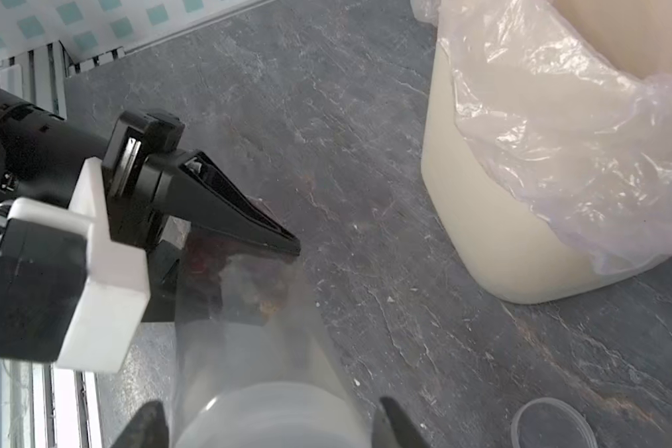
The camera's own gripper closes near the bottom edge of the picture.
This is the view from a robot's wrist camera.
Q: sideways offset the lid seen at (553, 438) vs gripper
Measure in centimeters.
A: 21.6 right
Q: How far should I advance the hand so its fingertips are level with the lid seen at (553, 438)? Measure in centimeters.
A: 16.4
